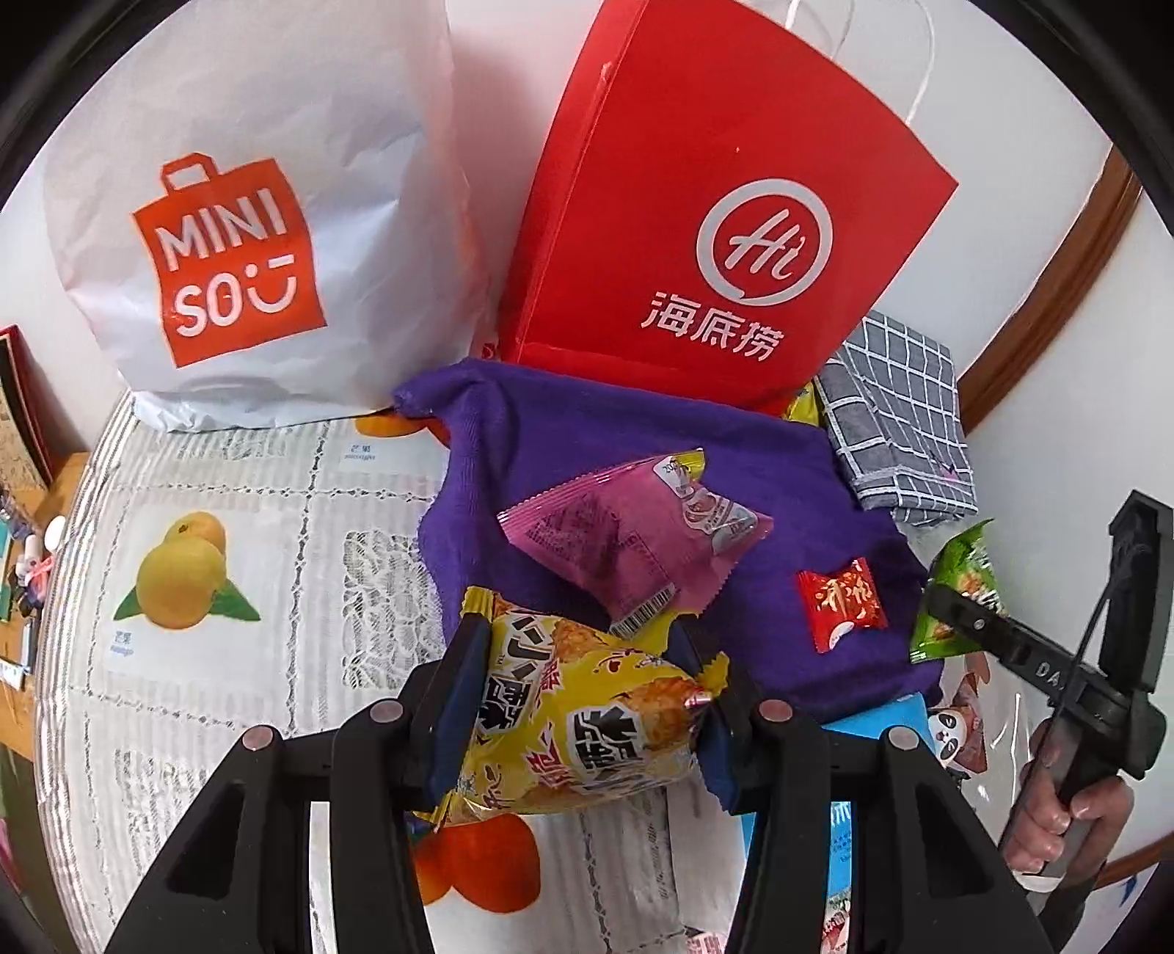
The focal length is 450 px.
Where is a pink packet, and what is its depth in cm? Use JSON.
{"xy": [637, 534], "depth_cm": 18.0}
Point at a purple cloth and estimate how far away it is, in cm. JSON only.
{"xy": [523, 428], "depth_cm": 25.9}
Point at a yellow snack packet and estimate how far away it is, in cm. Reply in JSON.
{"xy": [585, 720], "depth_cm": 8.0}
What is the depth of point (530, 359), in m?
0.255
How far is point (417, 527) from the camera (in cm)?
21.8
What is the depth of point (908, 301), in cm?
37.7
